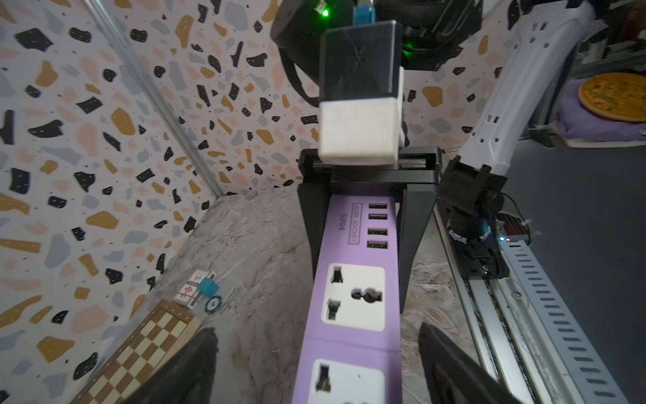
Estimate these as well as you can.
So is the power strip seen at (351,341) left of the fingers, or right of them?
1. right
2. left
1.
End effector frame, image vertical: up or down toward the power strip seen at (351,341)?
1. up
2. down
2.
